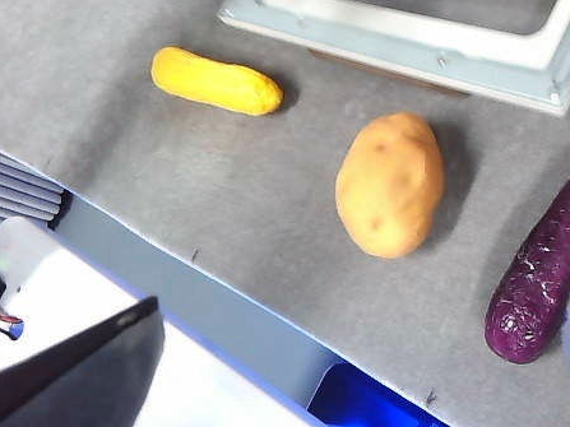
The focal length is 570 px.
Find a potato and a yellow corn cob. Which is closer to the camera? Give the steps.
Potato: at (390, 173), depth ≈ 33.9 cm
Yellow corn cob: at (184, 74), depth ≈ 47.2 cm
Compare the depths: 33.9 < 47.2
Closer: potato
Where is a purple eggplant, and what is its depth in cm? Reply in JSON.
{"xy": [529, 298], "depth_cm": 30.5}
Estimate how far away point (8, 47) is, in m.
0.658
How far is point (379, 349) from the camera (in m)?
0.371
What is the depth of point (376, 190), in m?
0.338
